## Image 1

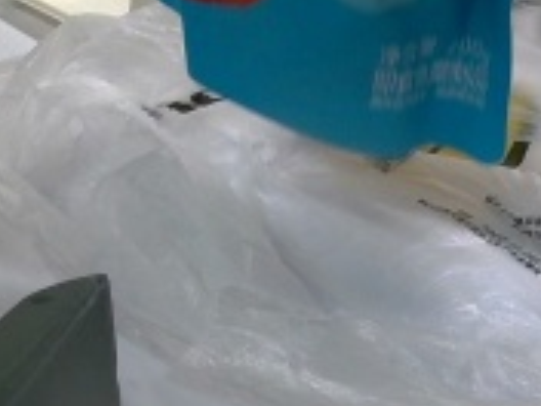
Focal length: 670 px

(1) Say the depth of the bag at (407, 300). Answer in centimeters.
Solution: 21.8 centimeters
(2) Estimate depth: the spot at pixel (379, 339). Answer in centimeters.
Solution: 20.8 centimeters
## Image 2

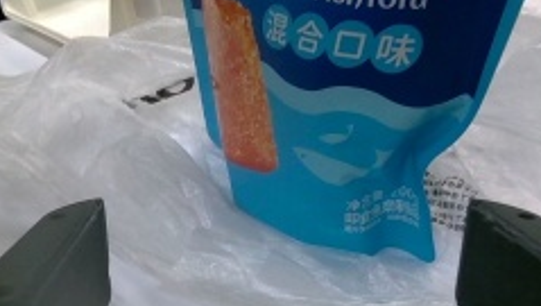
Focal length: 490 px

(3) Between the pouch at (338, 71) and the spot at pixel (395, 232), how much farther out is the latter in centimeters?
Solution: 3.9 centimeters
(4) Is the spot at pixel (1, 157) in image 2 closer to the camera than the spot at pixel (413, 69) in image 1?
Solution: no
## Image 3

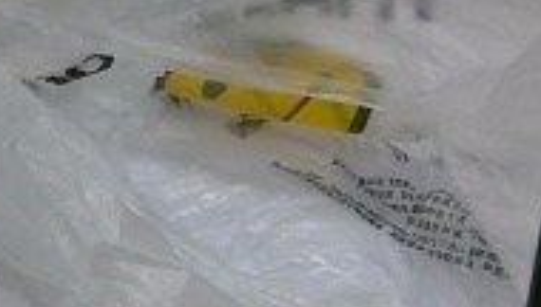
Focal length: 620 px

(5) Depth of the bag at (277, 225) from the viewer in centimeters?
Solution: 23.7 centimeters
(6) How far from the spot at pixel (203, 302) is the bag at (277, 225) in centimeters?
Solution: 4.5 centimeters
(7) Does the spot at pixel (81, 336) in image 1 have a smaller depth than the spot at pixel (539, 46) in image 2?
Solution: yes
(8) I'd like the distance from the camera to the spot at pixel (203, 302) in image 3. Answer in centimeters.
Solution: 20.7 centimeters
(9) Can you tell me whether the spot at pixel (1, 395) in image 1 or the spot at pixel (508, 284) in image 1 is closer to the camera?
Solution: the spot at pixel (1, 395) in image 1
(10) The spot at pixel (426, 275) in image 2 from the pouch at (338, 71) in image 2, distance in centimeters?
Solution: 9.5 centimeters
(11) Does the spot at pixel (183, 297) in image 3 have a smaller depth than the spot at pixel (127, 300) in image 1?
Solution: yes
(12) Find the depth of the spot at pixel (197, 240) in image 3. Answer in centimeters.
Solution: 23.3 centimeters
